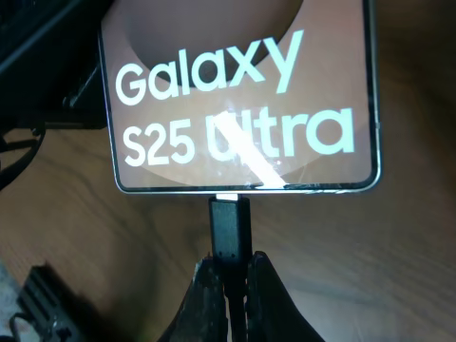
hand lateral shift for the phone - Right by 0.004 m.
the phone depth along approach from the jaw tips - 0.008 m.
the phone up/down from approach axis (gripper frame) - Up by 0.060 m.
